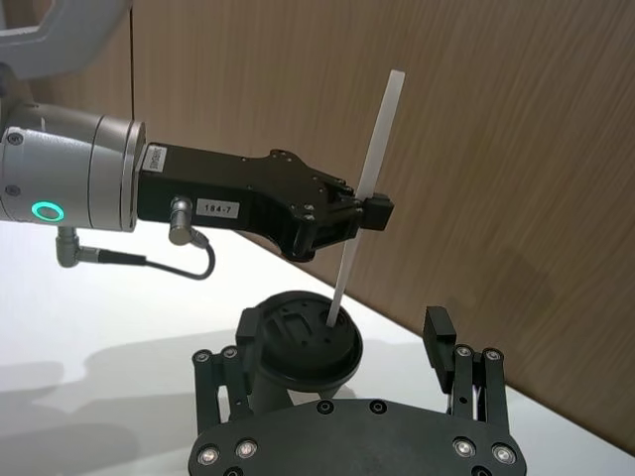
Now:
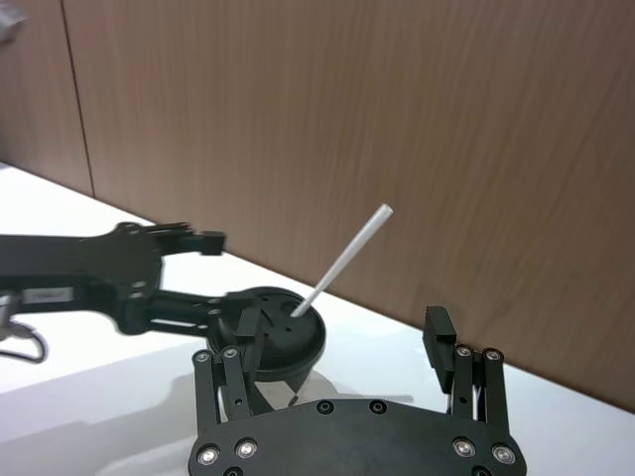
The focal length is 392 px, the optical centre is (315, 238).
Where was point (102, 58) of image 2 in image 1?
[150, 37]
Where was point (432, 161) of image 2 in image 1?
[477, 173]
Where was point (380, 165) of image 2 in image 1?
[422, 171]
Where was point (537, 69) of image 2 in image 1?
[603, 90]
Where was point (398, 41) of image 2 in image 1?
[457, 47]
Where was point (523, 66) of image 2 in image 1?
[588, 85]
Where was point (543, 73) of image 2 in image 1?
[609, 94]
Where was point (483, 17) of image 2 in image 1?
[552, 30]
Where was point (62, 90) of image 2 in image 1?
[106, 65]
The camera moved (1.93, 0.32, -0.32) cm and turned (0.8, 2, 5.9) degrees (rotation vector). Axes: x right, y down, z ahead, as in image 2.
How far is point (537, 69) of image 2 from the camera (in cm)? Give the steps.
In image 1: (603, 90)
Lens distortion: small
Without the rotation = (603, 90) rotated by (-0.8, -2, -5.9) degrees = (565, 72)
Shift in x = 565 − 537 = 28 px
Pixels from centre = 565 − 315 = 250 px
Depth = (focal length × move right − pixels from centre × move ahead) ÷ shift = (392 × 1.93 − 250 × (-0.32)) ÷ 28 = (756.56 − (-80)) ÷ 28 = 836.56 ÷ 28 = 29.9 cm
